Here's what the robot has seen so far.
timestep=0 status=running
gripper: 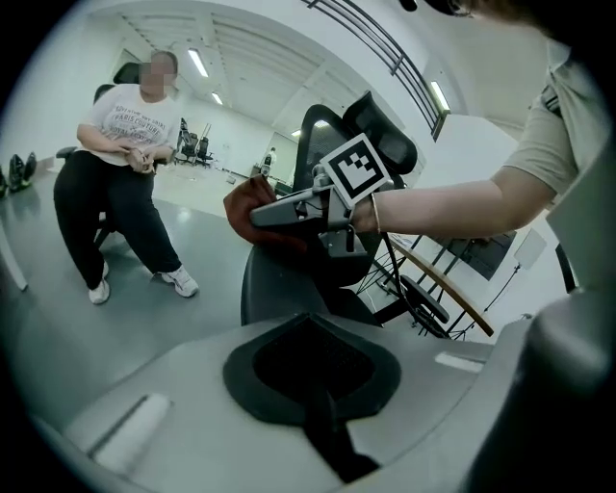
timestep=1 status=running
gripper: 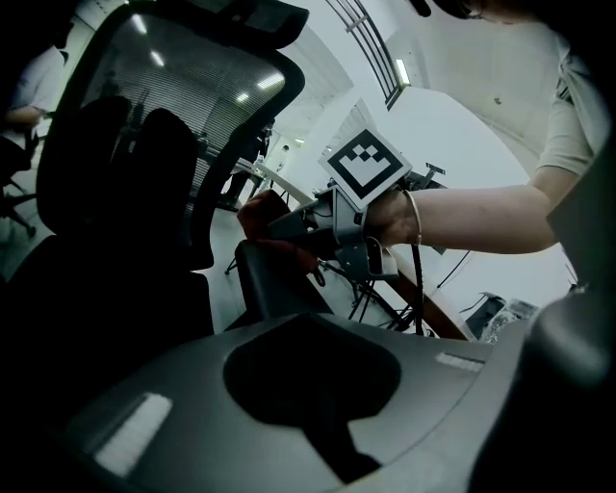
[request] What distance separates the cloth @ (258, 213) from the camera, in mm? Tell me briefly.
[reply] The cloth @ (258, 213) lies at roughly 199 mm from the camera.
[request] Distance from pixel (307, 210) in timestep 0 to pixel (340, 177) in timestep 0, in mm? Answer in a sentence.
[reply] The real-world distance between pixel (340, 177) in timestep 0 and pixel (307, 210) in timestep 0 is approximately 59 mm.
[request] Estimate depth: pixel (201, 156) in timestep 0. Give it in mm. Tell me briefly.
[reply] Pixel (201, 156) in timestep 0 sits 4355 mm from the camera.
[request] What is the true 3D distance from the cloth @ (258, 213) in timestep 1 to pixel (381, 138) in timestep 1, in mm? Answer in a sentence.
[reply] Measured in 3D, the distance from the cloth @ (258, 213) in timestep 1 to pixel (381, 138) in timestep 1 is 173 mm.
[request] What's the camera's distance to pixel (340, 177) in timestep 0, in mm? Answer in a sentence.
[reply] Seen from the camera, pixel (340, 177) in timestep 0 lies at a depth of 151 mm.
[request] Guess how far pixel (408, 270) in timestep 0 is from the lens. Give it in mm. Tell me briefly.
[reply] The camera depth at pixel (408, 270) in timestep 0 is 2137 mm.
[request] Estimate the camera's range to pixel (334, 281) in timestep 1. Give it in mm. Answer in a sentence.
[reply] Looking through the camera, pixel (334, 281) in timestep 1 is about 1816 mm away.
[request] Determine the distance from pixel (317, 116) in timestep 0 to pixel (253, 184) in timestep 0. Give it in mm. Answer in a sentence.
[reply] The 3D distance between pixel (317, 116) in timestep 0 and pixel (253, 184) in timestep 0 comes to 303 mm.
